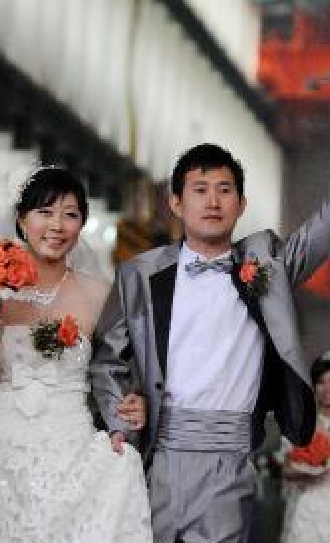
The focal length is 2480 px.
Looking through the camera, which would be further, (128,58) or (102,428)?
(128,58)

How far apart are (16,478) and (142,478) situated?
33 centimetres

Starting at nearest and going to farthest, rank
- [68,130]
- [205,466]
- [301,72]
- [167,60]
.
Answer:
[205,466], [68,130], [167,60], [301,72]

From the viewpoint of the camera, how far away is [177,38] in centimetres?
3372

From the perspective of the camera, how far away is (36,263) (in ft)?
22.7

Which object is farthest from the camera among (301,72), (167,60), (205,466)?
(301,72)

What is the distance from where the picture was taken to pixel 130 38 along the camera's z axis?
3016 centimetres

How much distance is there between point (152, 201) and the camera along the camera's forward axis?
3074cm

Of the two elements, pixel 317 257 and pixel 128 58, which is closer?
pixel 317 257

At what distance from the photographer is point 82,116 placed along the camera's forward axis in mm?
27130

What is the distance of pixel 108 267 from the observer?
28.6 meters

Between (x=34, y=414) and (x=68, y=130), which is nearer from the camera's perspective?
(x=34, y=414)

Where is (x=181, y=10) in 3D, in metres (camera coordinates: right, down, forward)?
(0.23, -3.48, 33.29)

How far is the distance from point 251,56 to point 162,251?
109 feet

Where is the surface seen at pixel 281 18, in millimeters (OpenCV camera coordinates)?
(1871, -4060, 40037)

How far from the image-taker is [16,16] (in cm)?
2355

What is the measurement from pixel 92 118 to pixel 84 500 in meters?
21.5

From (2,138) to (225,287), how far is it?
17.1 m

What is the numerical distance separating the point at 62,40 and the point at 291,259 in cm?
1964

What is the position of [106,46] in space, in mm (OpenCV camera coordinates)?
(-684, -2620, 29016)

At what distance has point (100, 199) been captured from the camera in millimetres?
28373

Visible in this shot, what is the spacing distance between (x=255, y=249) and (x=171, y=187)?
0.99 feet

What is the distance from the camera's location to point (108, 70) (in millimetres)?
29337
